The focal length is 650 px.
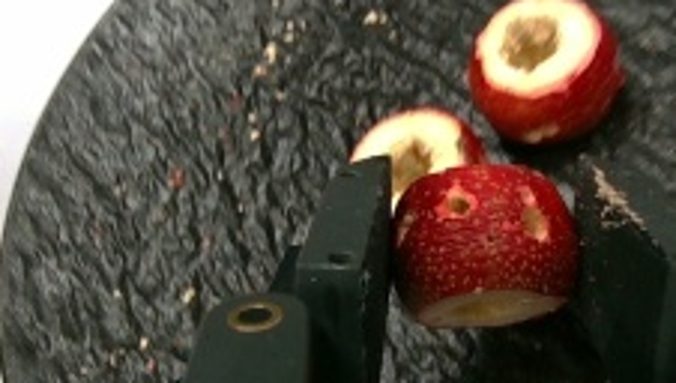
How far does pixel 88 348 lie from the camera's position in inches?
6.06

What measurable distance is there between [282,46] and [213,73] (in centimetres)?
2.1

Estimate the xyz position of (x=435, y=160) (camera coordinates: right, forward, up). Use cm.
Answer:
(1.8, 12.1, 0.6)

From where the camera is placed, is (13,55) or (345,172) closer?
(345,172)

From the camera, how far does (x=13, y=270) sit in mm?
170

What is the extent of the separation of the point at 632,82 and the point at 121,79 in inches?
5.53

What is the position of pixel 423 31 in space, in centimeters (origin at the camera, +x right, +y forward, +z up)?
(2.2, 16.2, 4.1)

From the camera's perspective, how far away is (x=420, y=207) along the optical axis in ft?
0.308

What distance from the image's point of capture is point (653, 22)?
0.129 m

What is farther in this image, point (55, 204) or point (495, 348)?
point (55, 204)

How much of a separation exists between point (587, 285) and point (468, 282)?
1.8cm

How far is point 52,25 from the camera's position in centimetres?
26.7

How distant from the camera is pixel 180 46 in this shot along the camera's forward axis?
195 mm

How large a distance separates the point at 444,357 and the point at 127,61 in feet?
0.428

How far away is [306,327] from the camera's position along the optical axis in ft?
0.221

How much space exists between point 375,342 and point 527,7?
0.262 ft

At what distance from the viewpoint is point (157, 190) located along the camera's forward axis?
176mm

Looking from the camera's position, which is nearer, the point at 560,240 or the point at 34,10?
the point at 560,240

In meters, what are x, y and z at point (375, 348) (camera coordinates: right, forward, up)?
(0.005, 0.079, -0.019)

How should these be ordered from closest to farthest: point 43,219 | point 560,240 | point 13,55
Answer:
point 560,240
point 43,219
point 13,55

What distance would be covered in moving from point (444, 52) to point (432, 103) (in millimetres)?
15

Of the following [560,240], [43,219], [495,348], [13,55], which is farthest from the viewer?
[13,55]

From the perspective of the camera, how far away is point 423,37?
0.530 feet
